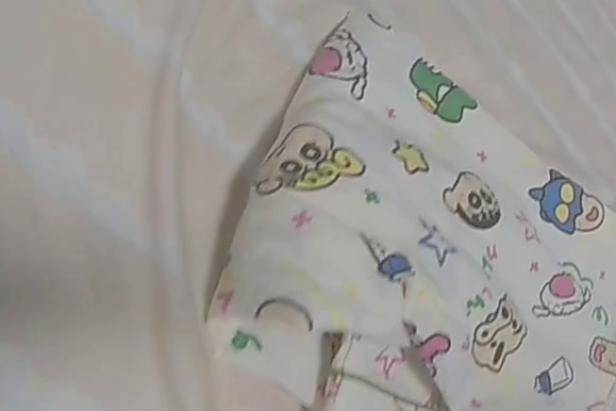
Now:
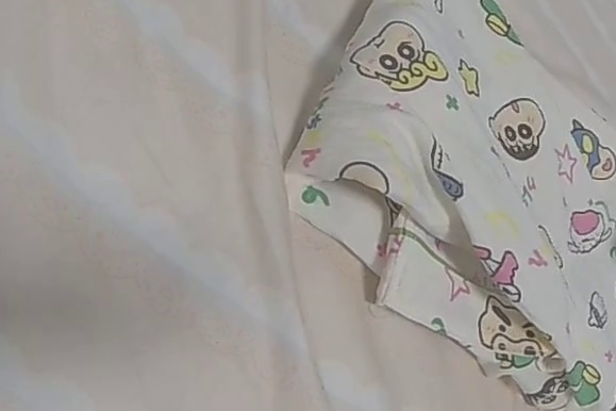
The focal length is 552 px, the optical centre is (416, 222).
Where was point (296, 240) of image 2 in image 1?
[222, 397]
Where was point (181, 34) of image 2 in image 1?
[85, 178]
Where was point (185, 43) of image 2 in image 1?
[91, 188]
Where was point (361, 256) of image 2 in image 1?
[298, 396]
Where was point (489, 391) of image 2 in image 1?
out of view
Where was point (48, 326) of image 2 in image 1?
out of view
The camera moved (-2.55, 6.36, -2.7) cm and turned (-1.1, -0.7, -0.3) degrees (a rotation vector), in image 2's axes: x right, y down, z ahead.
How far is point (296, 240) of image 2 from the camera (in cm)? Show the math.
Same point in image 1: (222, 397)
Lens distortion: too large to triangulate
Depth by eye ≈ 26.3 cm
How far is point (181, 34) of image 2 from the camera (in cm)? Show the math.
Same point in image 1: (85, 178)
Lens distortion: too large to triangulate
Depth by eye ≈ 23.6 cm
